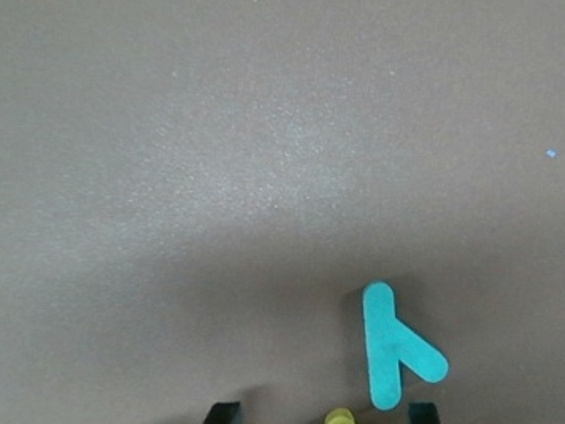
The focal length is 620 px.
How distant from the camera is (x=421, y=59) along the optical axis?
0.575 ft

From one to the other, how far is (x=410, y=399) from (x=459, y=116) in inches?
3.27

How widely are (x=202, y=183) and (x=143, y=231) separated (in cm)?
2.1

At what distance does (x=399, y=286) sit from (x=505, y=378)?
41mm

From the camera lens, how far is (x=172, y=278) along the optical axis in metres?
0.178

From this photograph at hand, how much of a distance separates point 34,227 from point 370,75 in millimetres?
104

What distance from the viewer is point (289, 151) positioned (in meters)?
0.177

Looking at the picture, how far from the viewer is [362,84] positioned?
0.577 ft

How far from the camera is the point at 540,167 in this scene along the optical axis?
17.3 cm

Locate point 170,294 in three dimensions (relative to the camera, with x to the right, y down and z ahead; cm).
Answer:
(-3.1, 2.3, 17.8)

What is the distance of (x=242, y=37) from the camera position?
0.583ft

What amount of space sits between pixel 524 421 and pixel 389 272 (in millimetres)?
59

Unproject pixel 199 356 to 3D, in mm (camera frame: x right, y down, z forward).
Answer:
(-23, 40, 177)

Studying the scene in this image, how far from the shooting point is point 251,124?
0.177 m

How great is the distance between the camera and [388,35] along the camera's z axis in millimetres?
176

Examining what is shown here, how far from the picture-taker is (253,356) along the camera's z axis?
0.177m

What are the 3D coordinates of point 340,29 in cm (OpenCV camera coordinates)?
(1.7, -5.3, 17.6)

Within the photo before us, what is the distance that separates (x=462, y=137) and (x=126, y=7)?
0.338 ft
